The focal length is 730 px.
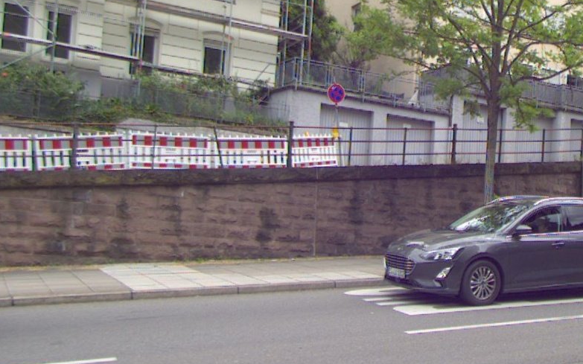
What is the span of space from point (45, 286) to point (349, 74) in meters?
24.1

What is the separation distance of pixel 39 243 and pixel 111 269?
8.03ft

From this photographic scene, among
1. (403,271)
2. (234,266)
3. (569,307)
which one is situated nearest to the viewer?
(569,307)

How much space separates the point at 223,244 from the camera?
15.5 meters

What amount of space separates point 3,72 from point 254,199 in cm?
1073

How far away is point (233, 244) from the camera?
1557cm

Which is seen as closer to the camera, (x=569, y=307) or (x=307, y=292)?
(x=569, y=307)

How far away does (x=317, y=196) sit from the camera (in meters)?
16.4

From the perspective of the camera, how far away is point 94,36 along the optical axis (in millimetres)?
25318

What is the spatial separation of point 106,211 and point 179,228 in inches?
55.8

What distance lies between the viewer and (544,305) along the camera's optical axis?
930 cm

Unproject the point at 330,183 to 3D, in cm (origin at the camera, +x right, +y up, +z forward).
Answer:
(93, -3, 1655)

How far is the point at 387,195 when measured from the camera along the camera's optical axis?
55.9 feet

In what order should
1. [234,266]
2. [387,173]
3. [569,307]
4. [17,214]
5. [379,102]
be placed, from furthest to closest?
[379,102], [387,173], [17,214], [234,266], [569,307]

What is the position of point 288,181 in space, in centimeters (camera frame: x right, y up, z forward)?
(-2, 0, 1618)

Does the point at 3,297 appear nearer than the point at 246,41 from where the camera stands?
Yes

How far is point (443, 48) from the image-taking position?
59.6 ft

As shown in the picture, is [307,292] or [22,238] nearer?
[307,292]

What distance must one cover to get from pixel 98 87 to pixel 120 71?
98cm

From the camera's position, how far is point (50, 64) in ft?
81.6

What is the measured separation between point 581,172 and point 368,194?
21.5 ft

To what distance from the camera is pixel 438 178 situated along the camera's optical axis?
57.9 feet

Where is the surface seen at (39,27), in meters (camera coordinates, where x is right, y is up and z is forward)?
(-7.91, 4.74, 25.03)
